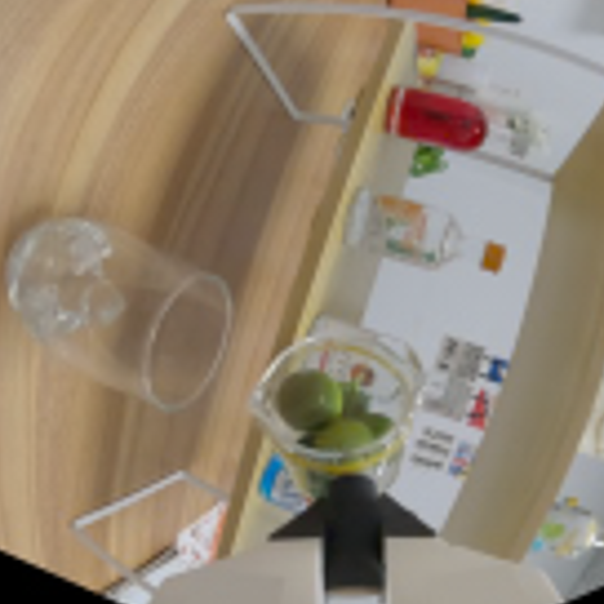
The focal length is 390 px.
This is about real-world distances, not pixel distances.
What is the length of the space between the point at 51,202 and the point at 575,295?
0.343 m

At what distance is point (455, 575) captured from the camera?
6.7 centimetres

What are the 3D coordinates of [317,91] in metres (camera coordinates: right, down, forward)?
(0.015, -0.292, 0.480)

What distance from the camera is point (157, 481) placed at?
40.1 cm

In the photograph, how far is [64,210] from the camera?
210 millimetres

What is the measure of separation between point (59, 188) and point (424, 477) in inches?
82.62

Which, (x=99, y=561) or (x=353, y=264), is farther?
(x=99, y=561)

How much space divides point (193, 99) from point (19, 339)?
0.225 m

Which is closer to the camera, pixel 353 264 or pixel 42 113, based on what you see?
pixel 42 113

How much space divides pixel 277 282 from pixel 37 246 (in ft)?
1.402

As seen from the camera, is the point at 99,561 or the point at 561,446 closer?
the point at 561,446

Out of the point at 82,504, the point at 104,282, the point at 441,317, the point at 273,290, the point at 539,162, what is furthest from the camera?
the point at 441,317

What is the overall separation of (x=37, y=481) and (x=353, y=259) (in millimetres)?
305

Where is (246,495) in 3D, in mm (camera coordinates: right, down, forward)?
(-36, 115, 211)

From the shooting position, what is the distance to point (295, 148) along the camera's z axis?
48.4 centimetres

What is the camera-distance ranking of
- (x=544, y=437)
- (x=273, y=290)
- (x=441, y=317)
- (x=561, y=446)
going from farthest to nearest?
(x=441, y=317) → (x=273, y=290) → (x=544, y=437) → (x=561, y=446)

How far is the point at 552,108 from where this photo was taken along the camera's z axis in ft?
3.586

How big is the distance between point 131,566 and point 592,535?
495 mm

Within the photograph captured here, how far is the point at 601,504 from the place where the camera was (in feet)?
4.972

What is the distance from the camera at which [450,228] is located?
21.3 centimetres

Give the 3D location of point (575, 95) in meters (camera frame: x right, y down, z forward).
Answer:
(0.919, -0.739, 0.946)

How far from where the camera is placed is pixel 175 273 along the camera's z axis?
145 millimetres

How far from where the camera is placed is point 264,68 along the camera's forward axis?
1.125ft
